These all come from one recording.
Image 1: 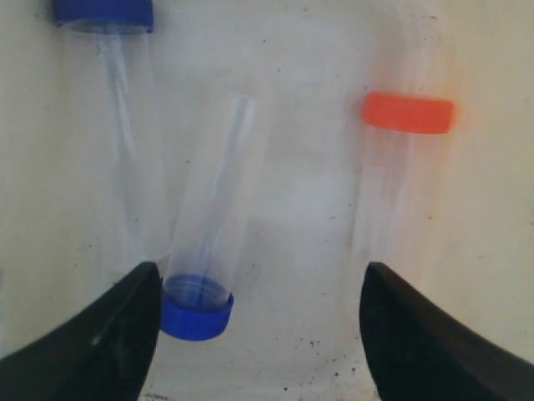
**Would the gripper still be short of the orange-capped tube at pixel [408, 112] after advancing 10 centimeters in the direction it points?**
no

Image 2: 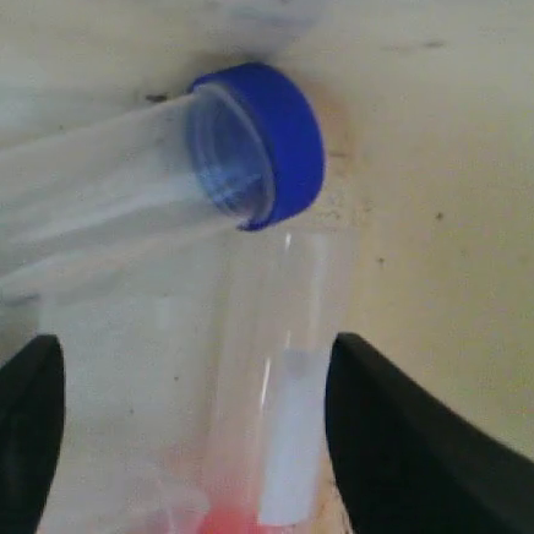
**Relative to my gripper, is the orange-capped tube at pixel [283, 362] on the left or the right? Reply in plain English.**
The orange-capped tube at pixel [283, 362] is positioned to the gripper's right.

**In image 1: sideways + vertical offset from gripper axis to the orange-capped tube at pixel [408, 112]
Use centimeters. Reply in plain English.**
Lining the jaws up with the orange-capped tube at pixel [408, 112] requires a translation of 5.8 centimeters to the right and 4.1 centimeters up.

